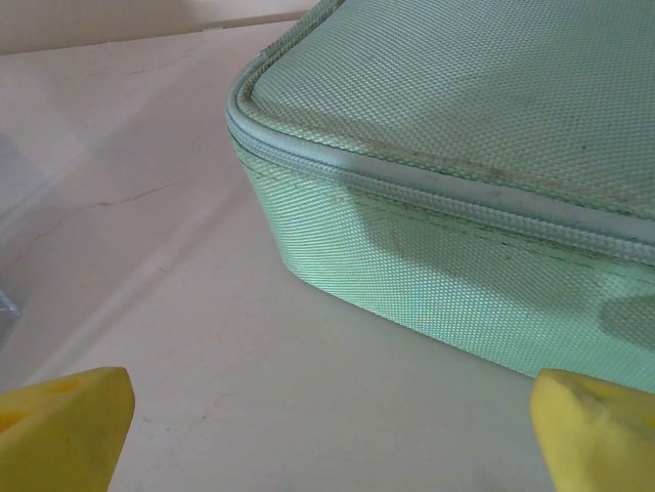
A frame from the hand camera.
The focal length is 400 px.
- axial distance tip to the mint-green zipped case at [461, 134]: 4 cm.
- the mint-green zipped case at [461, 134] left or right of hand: Right.
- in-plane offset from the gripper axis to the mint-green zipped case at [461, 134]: 3 cm right / 5 cm up.
